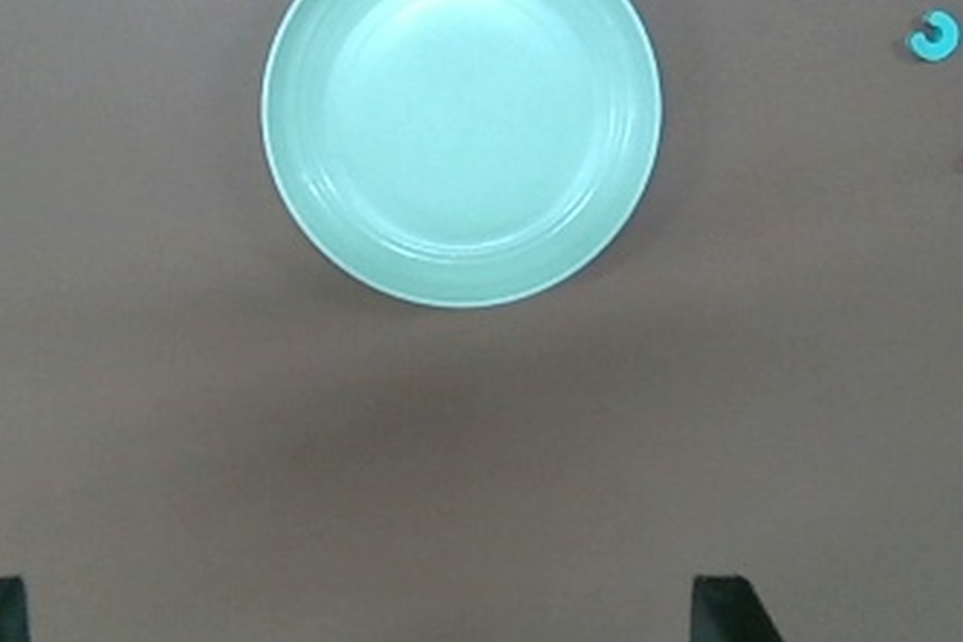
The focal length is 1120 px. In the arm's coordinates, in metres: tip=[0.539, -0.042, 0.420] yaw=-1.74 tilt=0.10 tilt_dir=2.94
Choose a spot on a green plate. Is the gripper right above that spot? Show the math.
Green plate: pixel (461, 76)
Where the gripper would land: (416, 146)
Gap right in the picture ≈ 0.024 m
Gap up in the picture ≈ 0.036 m
Picture right, in the arm's axes = (cos(yaw), sin(yaw)) = (cos(-1.74), sin(-1.74)) = (-0.168, -0.986)
Picture up, in the arm's axes = (-sin(yaw), cos(yaw)) = (0.986, -0.168)
Move = gap right · picture right + gap up · picture up = 0.024 · (-0.168, -0.986) + 0.036 · (0.986, -0.168) = (0.031, -0.030) m
New position = tip + move = (0.539, -0.042) + (0.031, -0.030) = (0.570, -0.072) m
Length of the move = √(0.031² + (-0.030)²) = 0.043 m
Lined up (within 0.02 m)? 0.043 ≥ 0.02, so no
